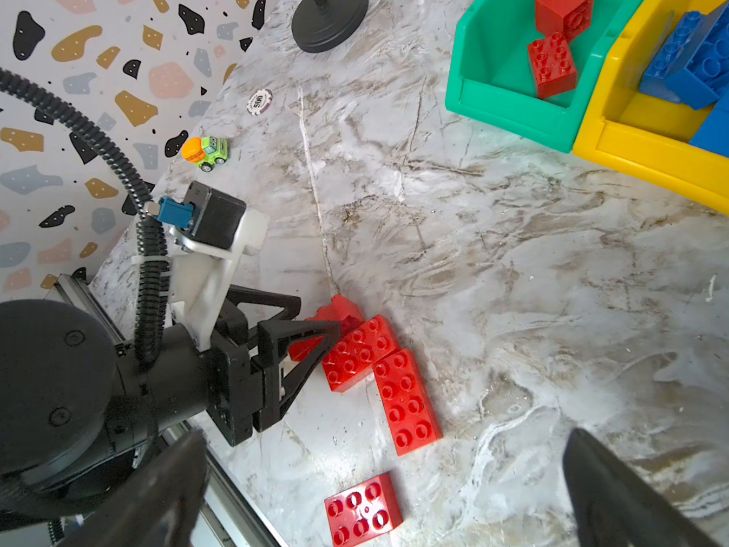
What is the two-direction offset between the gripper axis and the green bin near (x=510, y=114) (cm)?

10.1 centimeters to the right, 4.3 centimeters up

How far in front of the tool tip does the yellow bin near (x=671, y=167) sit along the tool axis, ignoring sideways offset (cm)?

17.2 centimeters

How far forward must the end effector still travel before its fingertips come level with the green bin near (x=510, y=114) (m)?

0.252 meters

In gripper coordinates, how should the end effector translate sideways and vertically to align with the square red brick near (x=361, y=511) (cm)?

1.9 centimeters to the left, 18.5 centimeters down

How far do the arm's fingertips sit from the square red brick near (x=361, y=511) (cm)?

20.5 centimeters

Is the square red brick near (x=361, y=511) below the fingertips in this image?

yes

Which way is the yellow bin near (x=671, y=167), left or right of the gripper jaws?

right

